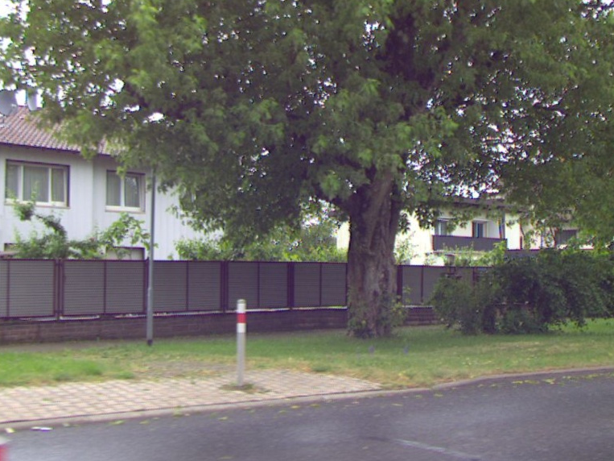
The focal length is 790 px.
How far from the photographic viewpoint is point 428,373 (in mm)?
9182

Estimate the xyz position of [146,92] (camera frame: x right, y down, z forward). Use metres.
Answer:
(-2.41, -1.98, 11.71)

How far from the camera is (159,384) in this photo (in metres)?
7.97

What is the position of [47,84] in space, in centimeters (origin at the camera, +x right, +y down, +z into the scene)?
(-400, -216, 1196)

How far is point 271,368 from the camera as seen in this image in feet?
31.1

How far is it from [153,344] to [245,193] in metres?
3.67

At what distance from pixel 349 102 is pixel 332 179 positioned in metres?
1.11

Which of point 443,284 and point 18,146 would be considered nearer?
point 443,284

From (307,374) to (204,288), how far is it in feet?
37.7

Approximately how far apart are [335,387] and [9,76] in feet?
23.6

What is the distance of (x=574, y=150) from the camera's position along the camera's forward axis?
18305mm

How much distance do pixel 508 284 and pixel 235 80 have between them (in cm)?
925

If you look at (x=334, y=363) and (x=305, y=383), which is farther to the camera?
(x=334, y=363)

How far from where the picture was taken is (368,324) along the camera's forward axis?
1854 cm

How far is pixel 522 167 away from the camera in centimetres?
1868

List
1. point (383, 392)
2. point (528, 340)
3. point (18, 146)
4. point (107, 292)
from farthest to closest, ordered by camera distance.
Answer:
1. point (18, 146)
2. point (107, 292)
3. point (528, 340)
4. point (383, 392)

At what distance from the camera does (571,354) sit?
10886 mm

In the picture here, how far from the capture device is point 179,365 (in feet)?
31.1

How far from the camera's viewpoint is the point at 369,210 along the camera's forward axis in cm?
1655

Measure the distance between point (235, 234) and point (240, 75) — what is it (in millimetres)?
6081

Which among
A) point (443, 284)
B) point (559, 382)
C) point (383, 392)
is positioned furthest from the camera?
point (443, 284)

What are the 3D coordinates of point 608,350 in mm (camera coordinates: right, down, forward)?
(4232, 1627, 11552)
